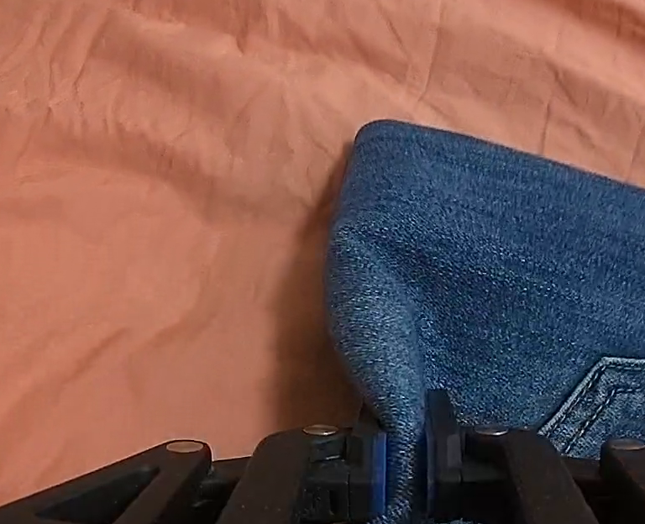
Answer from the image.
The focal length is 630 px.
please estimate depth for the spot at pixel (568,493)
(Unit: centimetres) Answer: 7.7 centimetres
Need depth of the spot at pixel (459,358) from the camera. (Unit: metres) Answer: 0.156 metres
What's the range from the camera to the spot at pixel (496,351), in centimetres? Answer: 15.6 centimetres
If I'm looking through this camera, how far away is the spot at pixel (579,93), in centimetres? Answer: 27.8 centimetres
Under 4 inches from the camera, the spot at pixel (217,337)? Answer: no
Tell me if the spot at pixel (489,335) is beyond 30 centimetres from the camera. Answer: no
